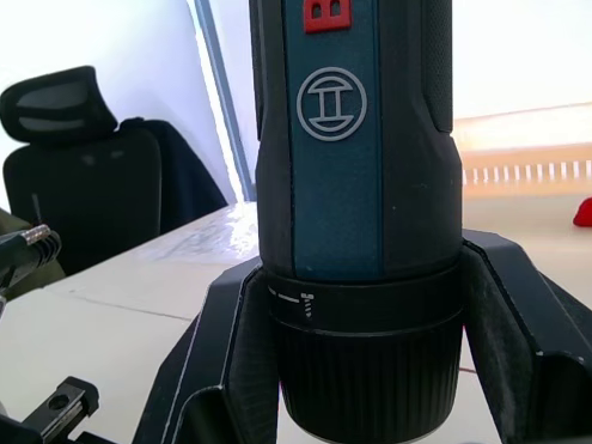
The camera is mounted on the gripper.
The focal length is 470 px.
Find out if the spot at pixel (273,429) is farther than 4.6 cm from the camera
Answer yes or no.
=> yes
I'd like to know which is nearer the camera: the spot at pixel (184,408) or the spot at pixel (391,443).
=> Between the spot at pixel (184,408) and the spot at pixel (391,443), the one more in the foreground is the spot at pixel (184,408).
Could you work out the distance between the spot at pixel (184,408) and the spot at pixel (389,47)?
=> Between the spot at pixel (184,408) and the spot at pixel (389,47), the distance is 6.0 cm.
